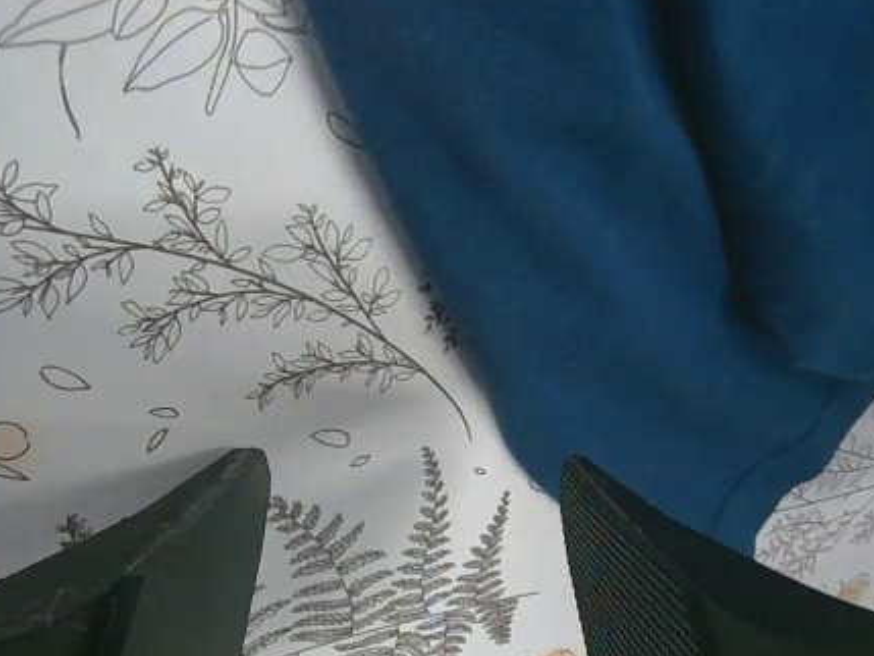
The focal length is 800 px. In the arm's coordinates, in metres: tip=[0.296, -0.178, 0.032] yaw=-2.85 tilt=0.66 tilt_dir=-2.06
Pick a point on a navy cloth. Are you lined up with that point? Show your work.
Navy cloth: pixel (722, 143)
Where the gripper would land if lowered straight down: (367, 432)
Error right in the image ≈ 0.065 m
Error up in the image ≈ 0.057 m
Image right, in the arm's axes = (cos(yaw), sin(yaw)) = (cos(-2.85), sin(-2.85)) = (-0.958, -0.287)
Image up, in the arm's axes = (-sin(yaw), cos(yaw)) = (0.287, -0.958)
Move = error right × image right + error up × image up = 0.065 × (-0.958, -0.287) + 0.057 × (0.287, -0.958) = (-0.046, -0.073) m
Target = tip + move = (0.296, -0.178) + (-0.046, -0.073) = (0.250, -0.251) m
Distance to move = √((-0.046)² + (-0.073)²) = 0.086 m
Lined up (within 0.02 m)? 0.086 ≥ 0.02, so no
